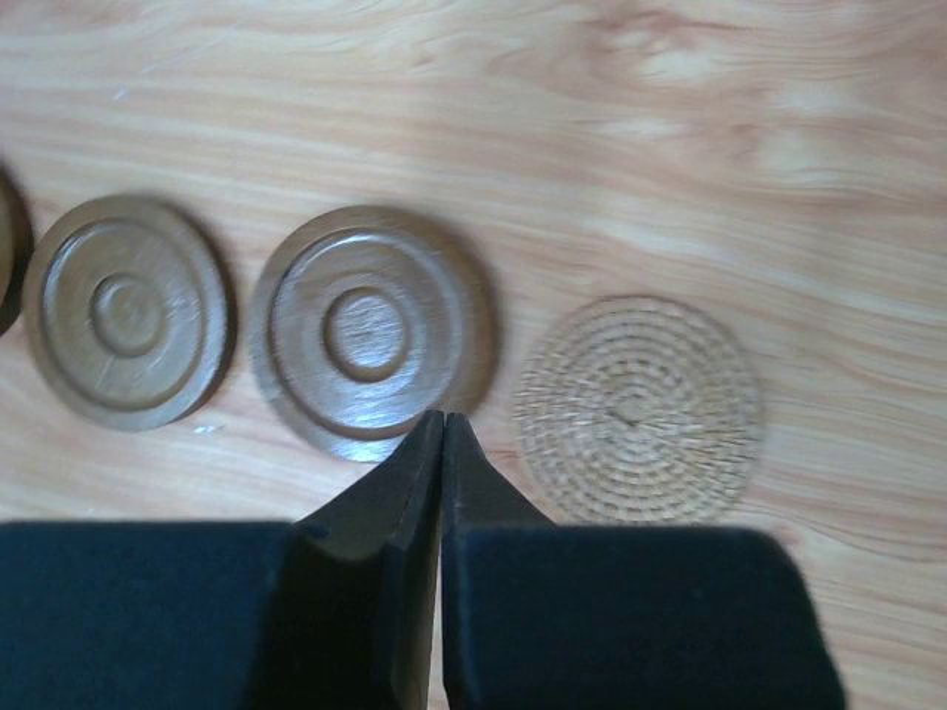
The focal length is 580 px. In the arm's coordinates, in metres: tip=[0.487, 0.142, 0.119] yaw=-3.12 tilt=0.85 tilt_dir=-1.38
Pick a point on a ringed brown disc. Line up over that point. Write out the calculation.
Ringed brown disc: pixel (639, 407)
Going straight down, the gripper lands at: (495, 389)
Error right in the picture ≈ 0.059 m
Error up in the picture ≈ -0.005 m
Picture right, in the arm's axes = (cos(yaw), sin(yaw)) = (cos(-3.12), sin(-3.12)) = (-1.000, -0.022)
Picture up, in the arm's axes = (-sin(yaw), cos(yaw)) = (0.022, -1.000)
Move = error right × picture right + error up × picture up = 0.059 × (-1.000, -0.022) + (-0.005) × (0.022, -1.000) = (-0.059, 0.004) m
Goal = tip + move = (0.487, 0.142) + (-0.059, 0.004) = (0.428, 0.146) m
Distance to move = √((-0.059)² + 0.004²) = 0.059 m
Lined up before moving (within 0.02 m)? 0.059 ≥ 0.02, so no
